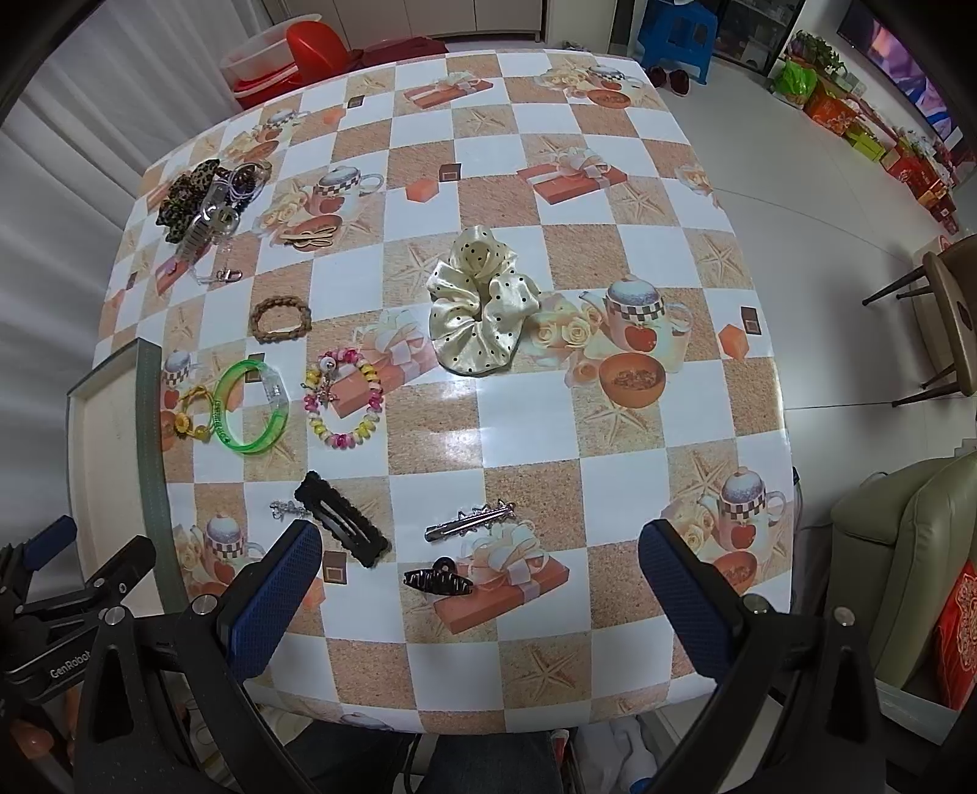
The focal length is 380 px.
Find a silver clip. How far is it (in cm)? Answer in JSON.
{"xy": [483, 517], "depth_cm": 25.2}
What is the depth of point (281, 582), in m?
0.081
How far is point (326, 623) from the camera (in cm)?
24.3
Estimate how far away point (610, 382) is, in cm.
26.1
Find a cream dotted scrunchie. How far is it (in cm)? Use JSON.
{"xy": [483, 302], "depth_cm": 26.1}
